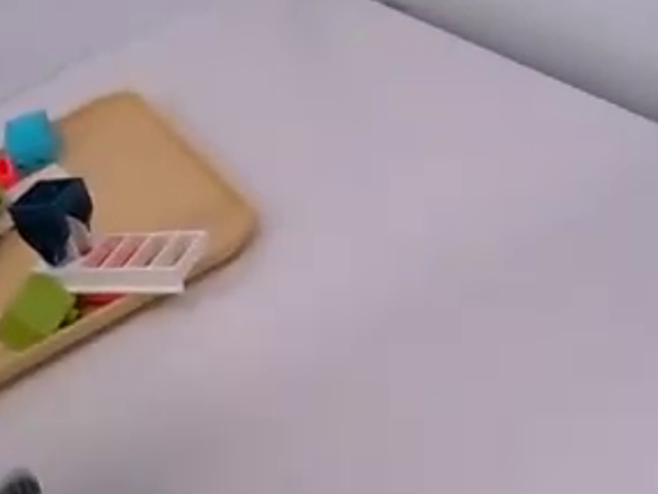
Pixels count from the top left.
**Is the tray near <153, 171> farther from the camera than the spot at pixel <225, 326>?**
Yes.

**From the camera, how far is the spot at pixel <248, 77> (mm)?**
The spot at pixel <248, 77> sits 685 mm from the camera.

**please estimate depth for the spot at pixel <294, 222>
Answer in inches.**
The spot at pixel <294, 222> lies at roughly 20.3 in from the camera.

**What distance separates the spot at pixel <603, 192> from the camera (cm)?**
Along the camera's viewing axis, the spot at pixel <603, 192> is 46.3 cm out.

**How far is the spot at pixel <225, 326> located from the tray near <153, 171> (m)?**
Measured point to point, the spot at pixel <225, 326> and the tray near <153, 171> are 0.183 m apart.

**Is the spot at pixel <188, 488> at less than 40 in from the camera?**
Yes.

